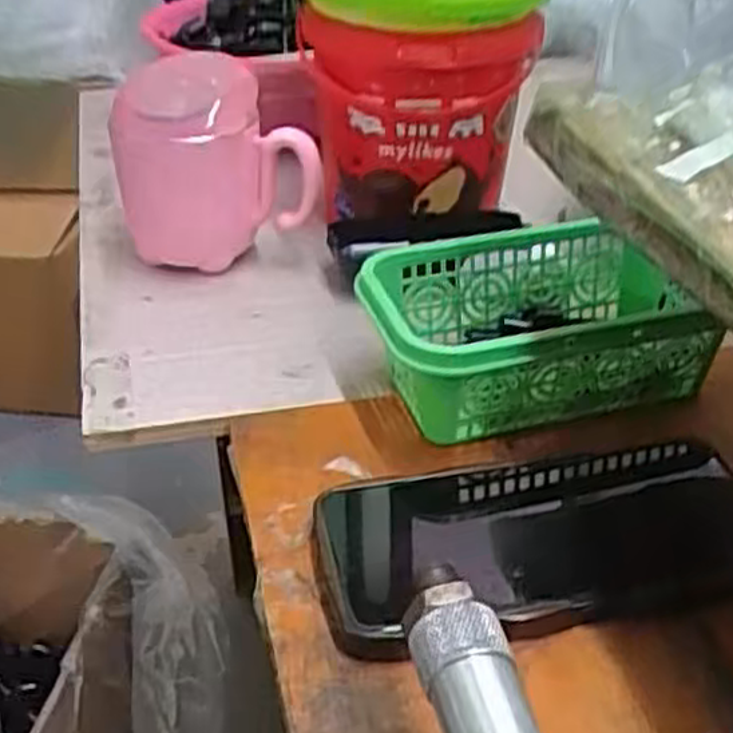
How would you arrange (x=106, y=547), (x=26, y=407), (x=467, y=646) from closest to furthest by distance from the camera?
(x=467, y=646), (x=106, y=547), (x=26, y=407)

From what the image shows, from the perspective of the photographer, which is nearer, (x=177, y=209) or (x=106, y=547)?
(x=177, y=209)

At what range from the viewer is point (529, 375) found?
1.271 ft

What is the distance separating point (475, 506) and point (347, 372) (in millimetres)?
90

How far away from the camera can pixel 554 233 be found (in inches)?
17.80

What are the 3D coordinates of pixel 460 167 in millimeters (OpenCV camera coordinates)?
(52, -110, 533)

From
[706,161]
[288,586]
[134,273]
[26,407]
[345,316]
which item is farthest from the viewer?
[26,407]

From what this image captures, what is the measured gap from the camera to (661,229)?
29.2cm

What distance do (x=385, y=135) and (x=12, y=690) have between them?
561mm

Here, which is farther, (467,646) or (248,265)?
(248,265)

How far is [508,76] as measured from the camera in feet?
1.685

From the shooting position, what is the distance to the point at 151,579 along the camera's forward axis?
675 millimetres

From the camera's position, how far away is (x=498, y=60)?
0.506 meters

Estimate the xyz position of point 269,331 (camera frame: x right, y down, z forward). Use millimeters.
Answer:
(-50, -18, 490)

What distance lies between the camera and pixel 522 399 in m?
0.400

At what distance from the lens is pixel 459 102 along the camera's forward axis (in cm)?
50.6

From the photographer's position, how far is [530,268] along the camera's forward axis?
0.457 m

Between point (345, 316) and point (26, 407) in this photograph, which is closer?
point (345, 316)

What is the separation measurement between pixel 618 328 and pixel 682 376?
0.193ft

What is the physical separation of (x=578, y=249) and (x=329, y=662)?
0.245 meters

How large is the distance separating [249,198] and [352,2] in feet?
0.404

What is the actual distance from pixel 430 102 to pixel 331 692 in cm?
32.4

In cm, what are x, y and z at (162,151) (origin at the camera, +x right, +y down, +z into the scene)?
(-10.7, -11.2, 50.5)
